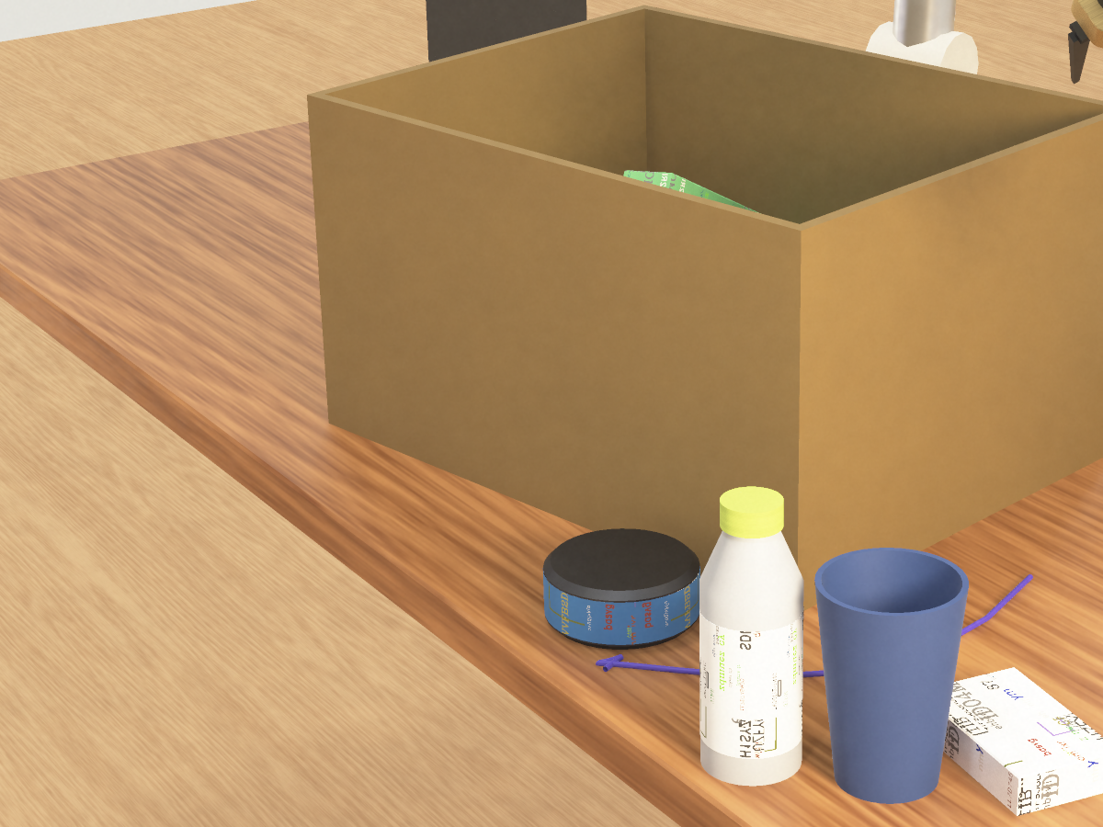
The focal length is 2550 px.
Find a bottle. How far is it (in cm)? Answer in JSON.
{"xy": [751, 645], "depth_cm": 119.7}
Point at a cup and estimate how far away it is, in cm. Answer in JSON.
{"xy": [889, 667], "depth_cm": 117.1}
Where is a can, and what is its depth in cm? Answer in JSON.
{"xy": [621, 588], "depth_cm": 134.7}
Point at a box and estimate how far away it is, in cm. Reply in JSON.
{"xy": [1022, 742], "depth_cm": 121.4}
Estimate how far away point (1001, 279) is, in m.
1.444
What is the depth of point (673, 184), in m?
1.568
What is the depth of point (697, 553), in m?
1.435
